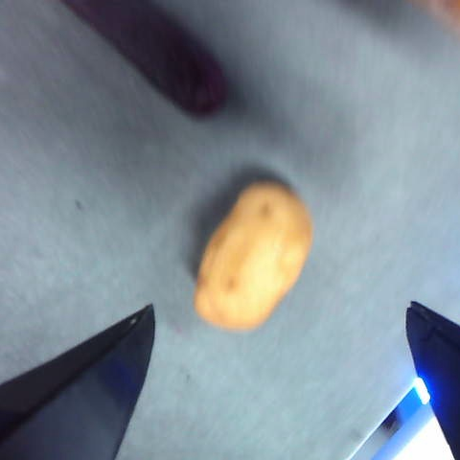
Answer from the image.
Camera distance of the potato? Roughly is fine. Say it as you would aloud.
Twenty-four centimetres
